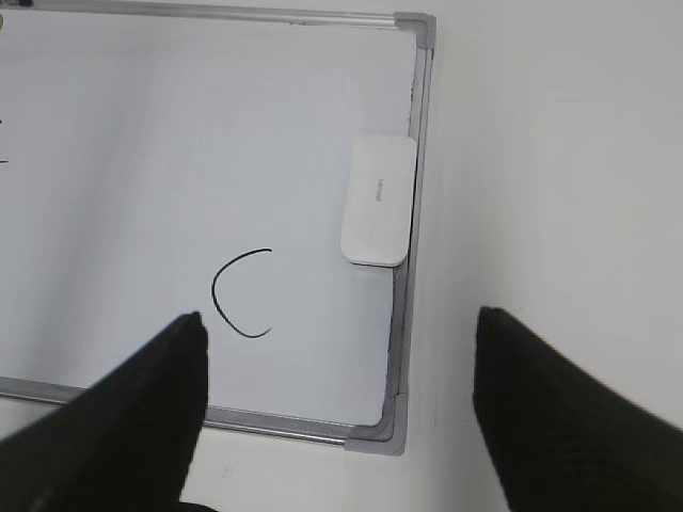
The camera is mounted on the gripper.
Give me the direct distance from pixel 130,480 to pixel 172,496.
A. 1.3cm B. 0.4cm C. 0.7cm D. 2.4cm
D
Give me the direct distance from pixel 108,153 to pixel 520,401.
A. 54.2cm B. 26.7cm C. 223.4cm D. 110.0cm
A
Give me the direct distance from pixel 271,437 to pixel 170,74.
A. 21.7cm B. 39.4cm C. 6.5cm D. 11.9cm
B
